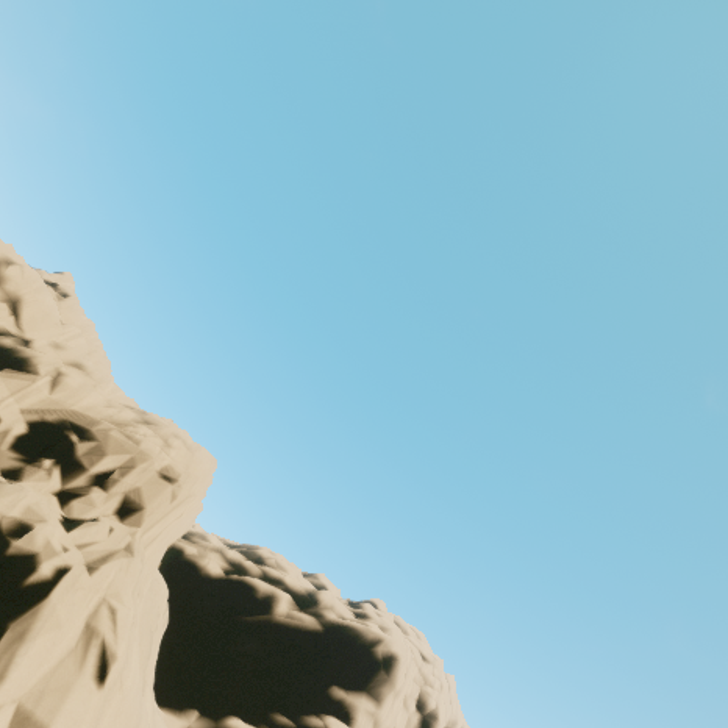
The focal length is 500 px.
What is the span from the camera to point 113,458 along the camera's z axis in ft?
60.5

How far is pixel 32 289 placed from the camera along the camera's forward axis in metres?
26.1

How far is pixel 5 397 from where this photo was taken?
17.8m

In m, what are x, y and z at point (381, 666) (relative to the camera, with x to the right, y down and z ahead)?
(0.91, 17.52, 28.36)

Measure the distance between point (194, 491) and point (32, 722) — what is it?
12.9 metres

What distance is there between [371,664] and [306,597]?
17.2ft

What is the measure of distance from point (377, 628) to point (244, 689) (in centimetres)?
893

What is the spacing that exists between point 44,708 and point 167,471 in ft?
38.3

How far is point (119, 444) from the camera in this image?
19.3m

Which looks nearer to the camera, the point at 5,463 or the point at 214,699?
the point at 5,463

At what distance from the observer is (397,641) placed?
3010cm

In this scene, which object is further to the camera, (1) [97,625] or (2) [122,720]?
(1) [97,625]

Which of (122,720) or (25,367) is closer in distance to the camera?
(122,720)

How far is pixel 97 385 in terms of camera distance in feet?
77.6

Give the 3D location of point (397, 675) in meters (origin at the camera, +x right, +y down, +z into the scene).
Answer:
(1.84, 18.33, 28.82)

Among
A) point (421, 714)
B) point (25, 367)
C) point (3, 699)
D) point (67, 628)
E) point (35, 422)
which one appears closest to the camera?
point (3, 699)

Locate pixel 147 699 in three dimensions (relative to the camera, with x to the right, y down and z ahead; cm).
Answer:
(-604, 930, 1321)

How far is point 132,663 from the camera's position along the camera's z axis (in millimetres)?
11202

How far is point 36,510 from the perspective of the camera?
44.3 ft

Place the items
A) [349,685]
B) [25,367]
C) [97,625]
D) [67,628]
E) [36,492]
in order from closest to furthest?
[67,628], [97,625], [36,492], [25,367], [349,685]

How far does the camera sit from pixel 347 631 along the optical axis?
28788 millimetres

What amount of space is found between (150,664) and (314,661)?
571 inches

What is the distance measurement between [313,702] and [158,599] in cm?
1086
